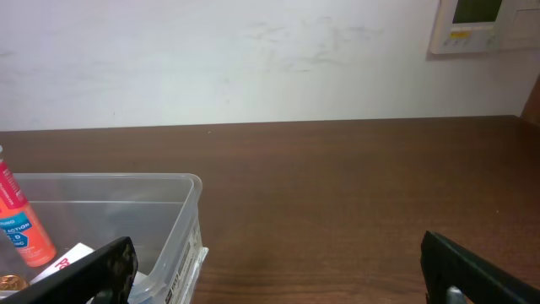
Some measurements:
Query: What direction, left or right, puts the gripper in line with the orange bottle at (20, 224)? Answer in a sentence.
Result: To reach the orange bottle at (20, 224), the hand has to go left.
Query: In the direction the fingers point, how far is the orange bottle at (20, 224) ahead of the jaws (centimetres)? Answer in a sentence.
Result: The axial distance from the jaws to the orange bottle at (20, 224) is 14.6 cm.
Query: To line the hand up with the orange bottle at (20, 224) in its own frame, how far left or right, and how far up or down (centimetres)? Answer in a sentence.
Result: In the tool frame, pointing the fingers straight at the orange bottle at (20, 224) calls for a shift of 25.2 cm left and 11.1 cm down.
